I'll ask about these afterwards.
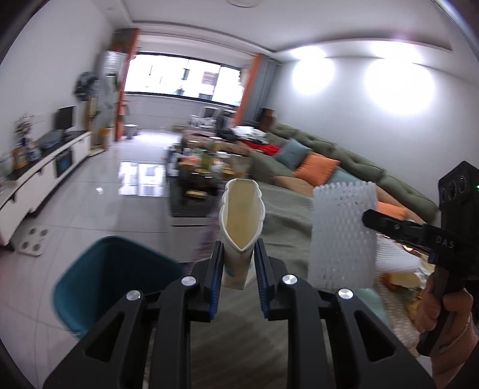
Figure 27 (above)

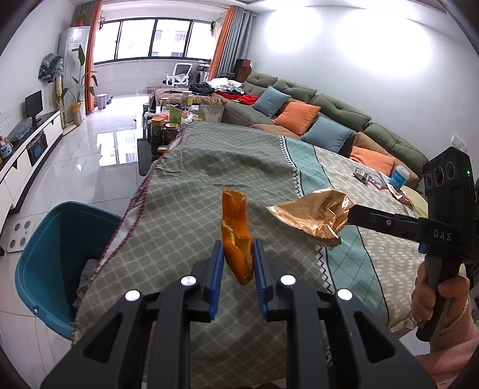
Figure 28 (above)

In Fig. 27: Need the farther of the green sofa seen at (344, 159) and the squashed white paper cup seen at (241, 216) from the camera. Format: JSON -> {"estimate": "green sofa"}
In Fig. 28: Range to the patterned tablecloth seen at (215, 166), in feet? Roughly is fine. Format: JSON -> {"estimate_ft": 1}
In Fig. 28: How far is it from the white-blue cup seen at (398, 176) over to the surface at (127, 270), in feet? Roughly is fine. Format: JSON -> {"estimate_ft": 2}
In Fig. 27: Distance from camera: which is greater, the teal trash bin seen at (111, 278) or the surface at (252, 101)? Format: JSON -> {"estimate": "surface at (252, 101)"}
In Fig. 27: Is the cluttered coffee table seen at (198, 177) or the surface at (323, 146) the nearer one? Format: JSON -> {"estimate": "cluttered coffee table seen at (198, 177)"}
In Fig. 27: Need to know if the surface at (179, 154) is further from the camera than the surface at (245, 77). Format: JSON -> {"estimate": false}
